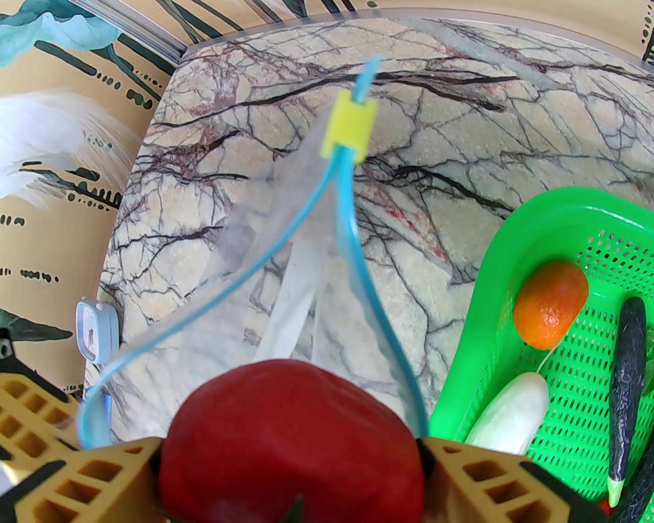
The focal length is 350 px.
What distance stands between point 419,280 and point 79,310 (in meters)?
0.47

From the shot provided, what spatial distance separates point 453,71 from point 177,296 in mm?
393

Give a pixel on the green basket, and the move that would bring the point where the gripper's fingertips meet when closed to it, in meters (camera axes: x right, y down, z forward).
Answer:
[490, 286], offset (0.095, -0.038, 0.061)

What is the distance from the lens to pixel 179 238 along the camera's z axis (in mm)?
407

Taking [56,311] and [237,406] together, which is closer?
[237,406]

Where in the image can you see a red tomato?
(290, 439)

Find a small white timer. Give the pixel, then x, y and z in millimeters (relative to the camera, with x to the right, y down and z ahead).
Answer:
[94, 329], at (-287, 92, 422)

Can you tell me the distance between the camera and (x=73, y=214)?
497 mm

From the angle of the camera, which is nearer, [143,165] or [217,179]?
[217,179]

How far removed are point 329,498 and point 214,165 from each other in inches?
15.45

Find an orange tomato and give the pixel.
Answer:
(549, 304)

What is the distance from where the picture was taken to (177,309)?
0.39 metres

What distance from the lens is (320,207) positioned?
31.4cm

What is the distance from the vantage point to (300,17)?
39.2cm

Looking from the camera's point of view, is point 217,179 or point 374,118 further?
point 217,179

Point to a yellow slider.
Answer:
(349, 125)

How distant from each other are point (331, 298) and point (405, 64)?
24.7 centimetres

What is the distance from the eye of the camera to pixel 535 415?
0.508ft

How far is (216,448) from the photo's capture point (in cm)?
6.7

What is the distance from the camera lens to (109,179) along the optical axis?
54.2 cm

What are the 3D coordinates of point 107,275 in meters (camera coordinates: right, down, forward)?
(-0.301, 0.017, 0.491)

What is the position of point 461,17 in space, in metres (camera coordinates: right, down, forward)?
(0.185, -0.275, 0.264)
